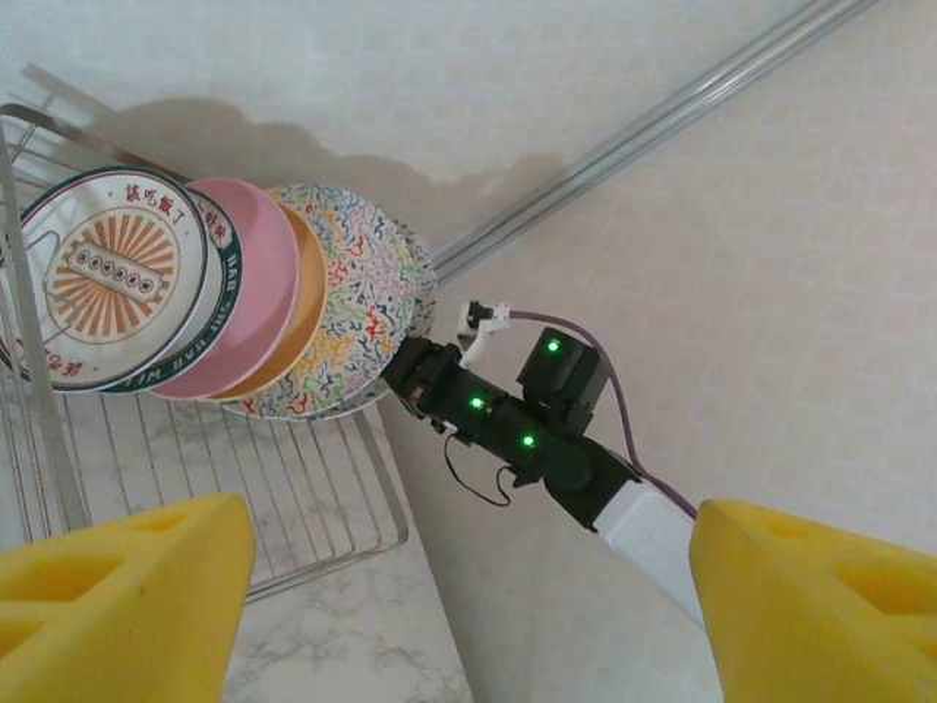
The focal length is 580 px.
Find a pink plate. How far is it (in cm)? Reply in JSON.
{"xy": [255, 330], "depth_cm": 47.1}
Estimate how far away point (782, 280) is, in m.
0.70
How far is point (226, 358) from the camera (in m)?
0.47
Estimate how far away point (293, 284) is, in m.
0.47
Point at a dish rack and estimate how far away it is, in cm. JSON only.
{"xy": [92, 457], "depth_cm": 45.6}
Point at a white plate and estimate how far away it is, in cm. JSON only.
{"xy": [114, 235], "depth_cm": 44.5}
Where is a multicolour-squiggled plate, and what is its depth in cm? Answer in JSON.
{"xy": [372, 270], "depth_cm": 58.6}
